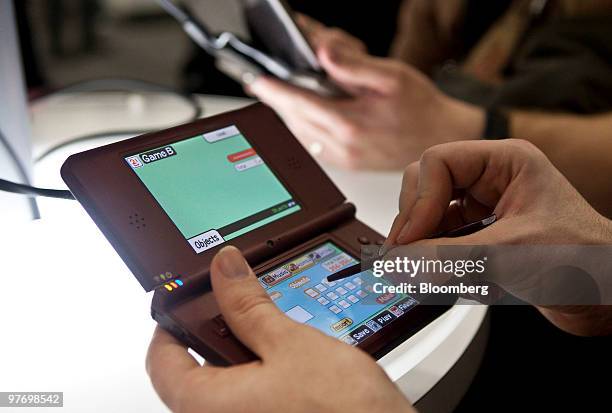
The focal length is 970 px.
Input: Would the green screen display make it through a 0.04 m-wide passage?
Output: No.
Input: Distance of the stylus at (441, 234) from the lens? Report lengths in m.
Output: 0.496
Input: What's the distance between the console bottom touchscreen at (333, 298) and the green screen display at (213, 186)? Report lengths in m.
Output: 0.089
Input: What is the depth value of the console bottom touchscreen? Report lengths in m.
Output: 0.503
Input: Depth estimate for the green screen display, please. Report lengths in m.
Output: 0.522
Input: Can you estimate how long the stylus at (441, 234) is? Report lengths in m.
Output: 0.092
